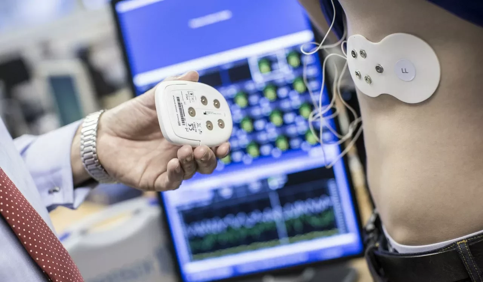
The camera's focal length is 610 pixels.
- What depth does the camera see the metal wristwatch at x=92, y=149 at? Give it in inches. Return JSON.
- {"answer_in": 29.2}
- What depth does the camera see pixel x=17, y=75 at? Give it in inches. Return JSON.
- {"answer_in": 41.0}
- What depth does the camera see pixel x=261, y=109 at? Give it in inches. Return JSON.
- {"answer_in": 37.3}
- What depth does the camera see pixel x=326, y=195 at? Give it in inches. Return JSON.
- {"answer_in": 37.6}
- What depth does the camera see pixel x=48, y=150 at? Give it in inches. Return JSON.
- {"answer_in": 30.6}
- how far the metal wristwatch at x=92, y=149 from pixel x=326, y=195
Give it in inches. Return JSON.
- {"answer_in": 15.2}
